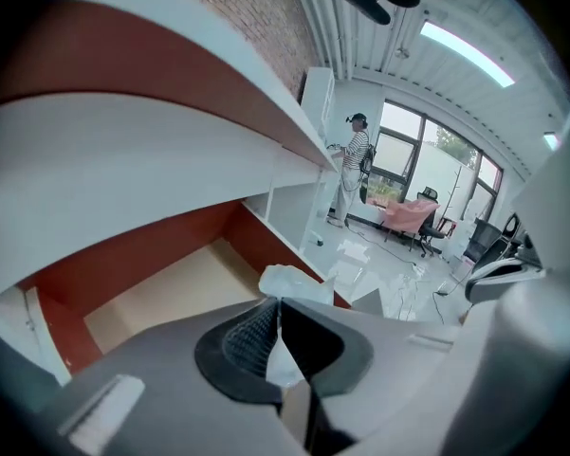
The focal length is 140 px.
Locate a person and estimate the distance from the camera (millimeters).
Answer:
[356, 169], 1841 millimeters

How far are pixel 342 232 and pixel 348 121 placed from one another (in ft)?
6.765

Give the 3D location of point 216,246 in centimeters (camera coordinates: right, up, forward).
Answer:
(-13.5, -3.8, 26.7)

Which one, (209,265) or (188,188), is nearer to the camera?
(188,188)

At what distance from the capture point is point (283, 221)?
0.826 m

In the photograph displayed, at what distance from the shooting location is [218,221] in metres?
0.237

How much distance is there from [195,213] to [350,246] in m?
1.836

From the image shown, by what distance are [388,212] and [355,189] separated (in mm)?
812

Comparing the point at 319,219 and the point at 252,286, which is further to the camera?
the point at 319,219

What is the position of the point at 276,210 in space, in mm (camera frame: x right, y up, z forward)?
(-49, 98, 815)

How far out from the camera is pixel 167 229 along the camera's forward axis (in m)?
0.149

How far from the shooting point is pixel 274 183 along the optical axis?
0.773 feet

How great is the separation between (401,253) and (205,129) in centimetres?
256.0

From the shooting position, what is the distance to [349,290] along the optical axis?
1057 millimetres

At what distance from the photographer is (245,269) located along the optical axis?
0.273 m

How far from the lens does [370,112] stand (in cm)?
203.0

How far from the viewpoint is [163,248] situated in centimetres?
16.0

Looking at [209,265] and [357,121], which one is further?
[357,121]
